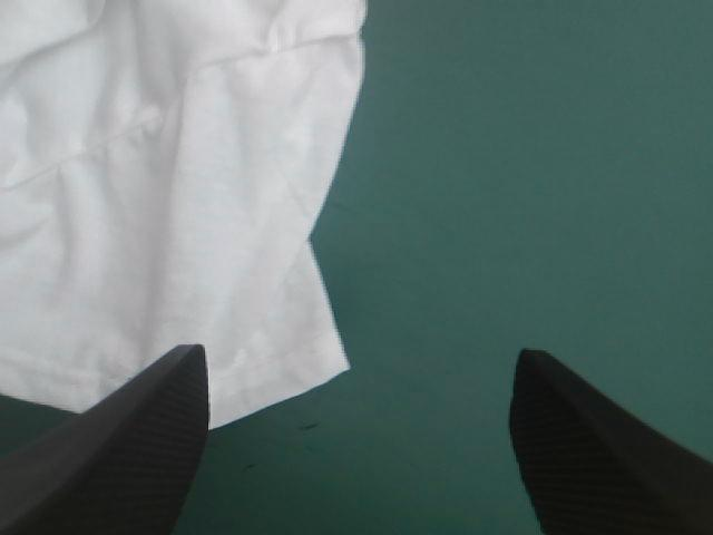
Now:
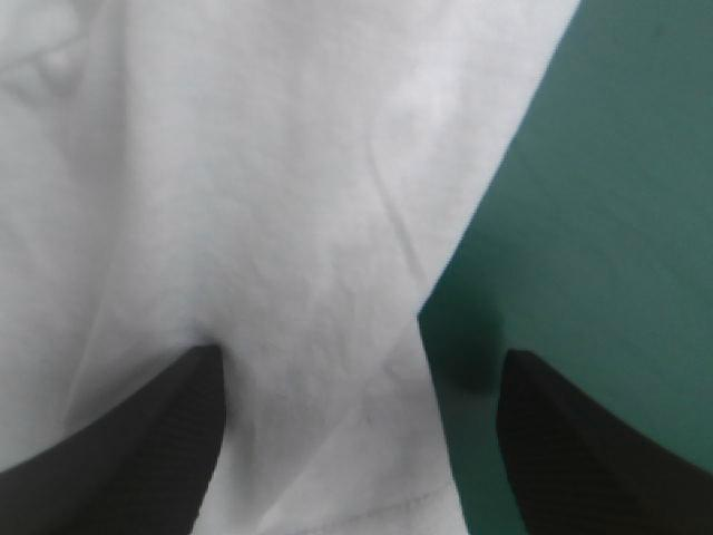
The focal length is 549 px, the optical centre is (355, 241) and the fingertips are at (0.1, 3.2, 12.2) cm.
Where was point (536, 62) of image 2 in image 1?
[342, 123]
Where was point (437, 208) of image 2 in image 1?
[313, 184]
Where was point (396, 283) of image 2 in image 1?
[296, 218]
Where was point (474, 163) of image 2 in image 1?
[326, 164]
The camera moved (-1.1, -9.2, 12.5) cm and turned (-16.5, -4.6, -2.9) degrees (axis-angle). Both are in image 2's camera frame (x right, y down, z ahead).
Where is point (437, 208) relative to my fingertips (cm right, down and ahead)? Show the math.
In image 1: (313, 184)
Lens distortion: small
Without the rotation = (313, 184) rotated by (16.5, 4.6, 2.9) degrees = (363, 14)
Parallax in y = 14 − 208 = -194 px
Pixels from centre = 14 − 241 = -227 px
Depth = (focal length × move down − pixels from centre × move ahead) / parallax = (549 × (-9.2) − (-227) × 12.5) / (-194) = (-5050.8 − (-2837.5)) / (-194) = -2213.3 / (-194) = 11.4 cm
Right of the camera = (x − centre x) × depth / focal length = (437 − 355) × 11.4 / 549 = 1.7 cm
Down from the camera = (y − centre y) × depth / focal length = (208 − 241) × 11.4 / 549 = -0.7 cm
From the fingertips = (right, down, depth) − fingertips = (1.7, -0.7, 11.4) − (0.1, 3.2, 12.2) = (1.6, -3.9, -0.8) cm
Between the fingers? no
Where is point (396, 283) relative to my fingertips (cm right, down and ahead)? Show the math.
In image 1: (296, 218)
Lens distortion: small
Without the rotation = (296, 218) rotated by (16.5, 4.6, 2.9) degrees = (344, 52)
Parallax in y = 52 − 283 = -231 px
Pixels from centre = 52 − 241 = -189 px
Depth = (focal length × move down − pixels from centre × move ahead) / parallax = (549 × (-9.2) − (-189) × 12.5) / (-231) = (-5050.8 − (-2362.5)) / (-231) = -2688.3 / (-231) = 11.6 cm
Right of the camera = (x − centre x) × depth / focal length = (396 − 355) × 11.6 / 549 = 0.9 cm
Down from the camera = (y − centre y) × depth / focal length = (283 − 241) × 11.6 / 549 = 0.9 cm
From the fingertips = (right, down, depth) − fingertips = (0.9, 0.9, 11.6) − (0.1, 3.2, 12.2) = (0.8, -2.3, -0.6) cm
Between the fingers? no
